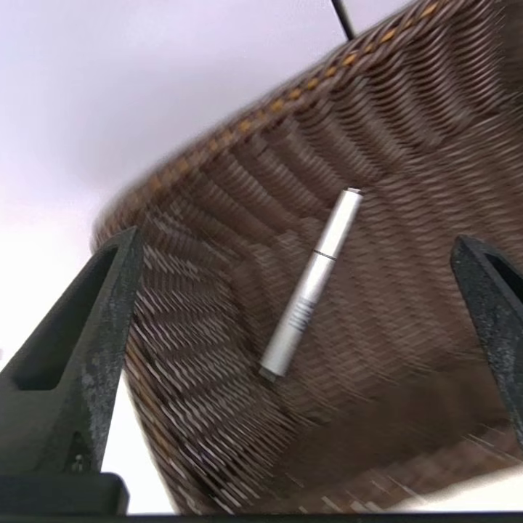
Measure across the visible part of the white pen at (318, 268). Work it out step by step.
True size ≈ 13.9 cm
Endpoints: (268, 377), (355, 188)
Size in the image = √((355 - 268)² + (377 - 188)²) = 208 px
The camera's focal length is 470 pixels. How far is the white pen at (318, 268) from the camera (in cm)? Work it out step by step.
Distance = focal length × true size / size in the image = 470 × 13.9 / 208 = 31.4 cm
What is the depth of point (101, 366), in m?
0.094
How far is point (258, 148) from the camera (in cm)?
26.1
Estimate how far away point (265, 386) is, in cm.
31.6
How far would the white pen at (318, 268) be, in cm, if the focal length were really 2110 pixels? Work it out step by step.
Distance = focal length × true size / size in the image = 2110 × 13.9 / 208 = 141.0 cm
